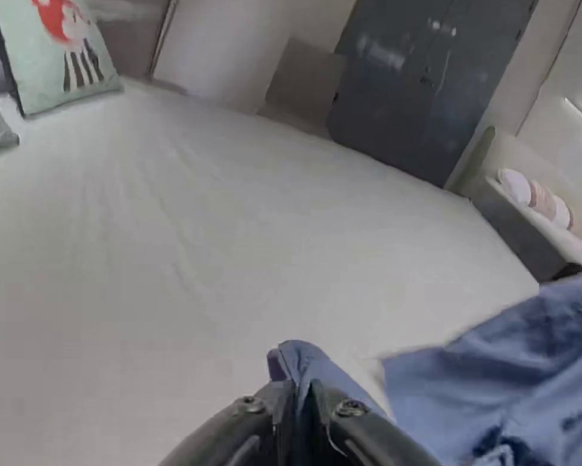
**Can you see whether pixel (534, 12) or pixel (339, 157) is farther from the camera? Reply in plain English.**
Of pixel (534, 12) and pixel (339, 157), the camera is farther from pixel (534, 12).

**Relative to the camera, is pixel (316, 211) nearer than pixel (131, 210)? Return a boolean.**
False

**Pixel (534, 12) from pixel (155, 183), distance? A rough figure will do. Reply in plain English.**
distance from pixel (534, 12) to pixel (155, 183) is roughly 344 cm

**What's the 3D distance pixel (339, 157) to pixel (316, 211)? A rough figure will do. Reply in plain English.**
The direct distance between pixel (339, 157) and pixel (316, 211) works out to 49 cm.

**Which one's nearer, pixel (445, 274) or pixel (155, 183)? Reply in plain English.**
Of pixel (445, 274) and pixel (155, 183), the camera is closer to pixel (155, 183).

